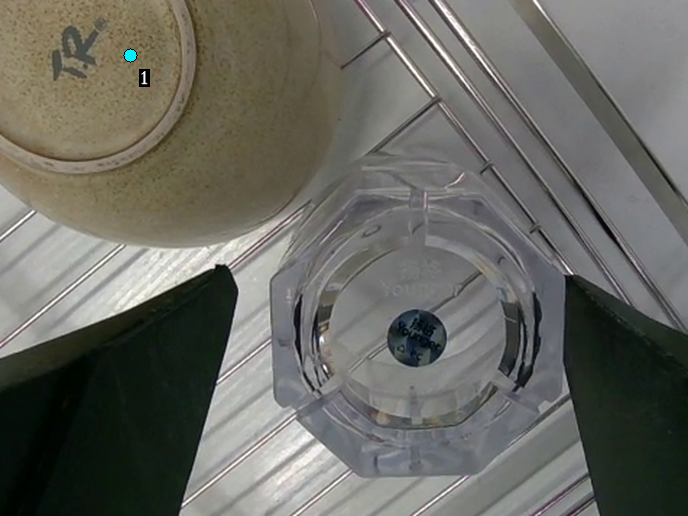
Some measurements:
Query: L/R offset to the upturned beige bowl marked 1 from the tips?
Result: Left 64 mm.
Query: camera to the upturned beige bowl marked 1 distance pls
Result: Approximately 137 mm.
